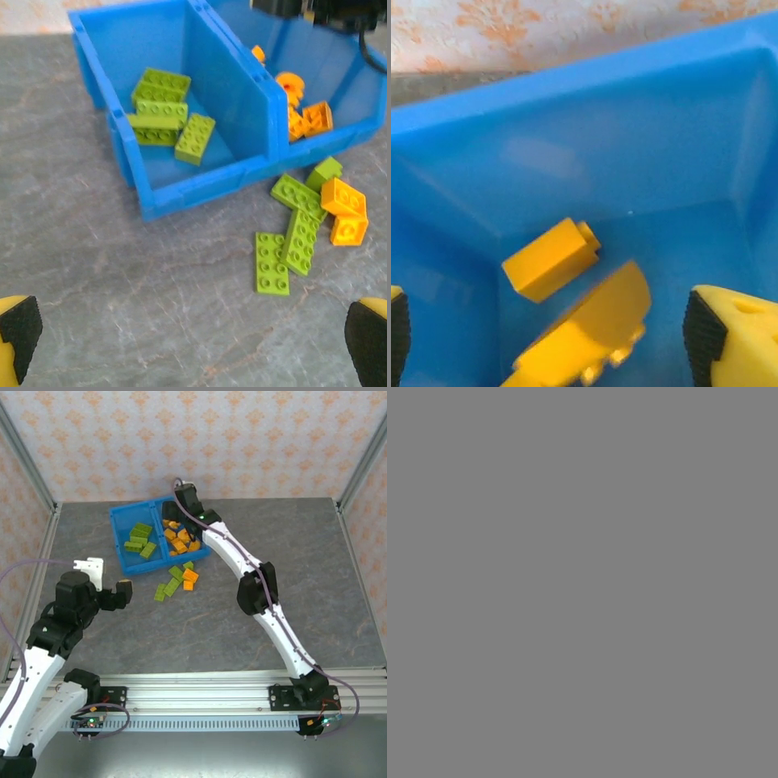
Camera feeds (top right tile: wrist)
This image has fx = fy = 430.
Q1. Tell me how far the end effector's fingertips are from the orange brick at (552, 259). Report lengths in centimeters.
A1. 10.3 cm

